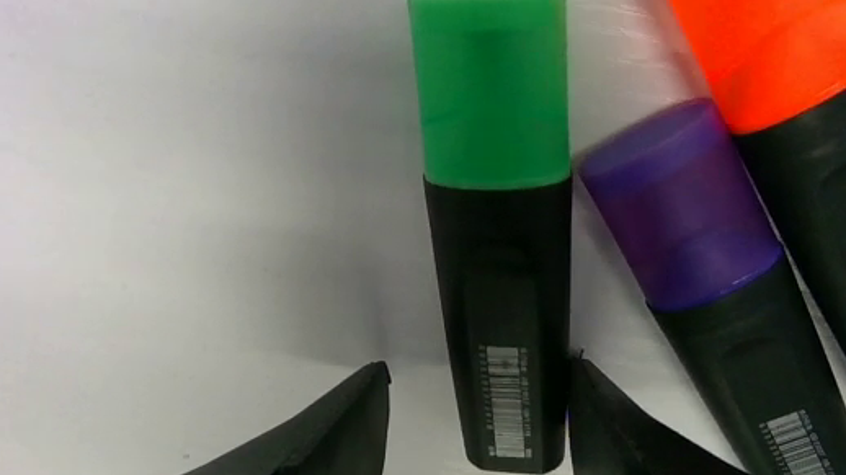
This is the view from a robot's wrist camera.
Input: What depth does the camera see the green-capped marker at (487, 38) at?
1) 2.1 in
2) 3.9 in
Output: 2
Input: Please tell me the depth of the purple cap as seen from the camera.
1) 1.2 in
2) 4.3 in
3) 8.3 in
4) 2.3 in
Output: 2
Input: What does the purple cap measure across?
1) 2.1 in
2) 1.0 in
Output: 2
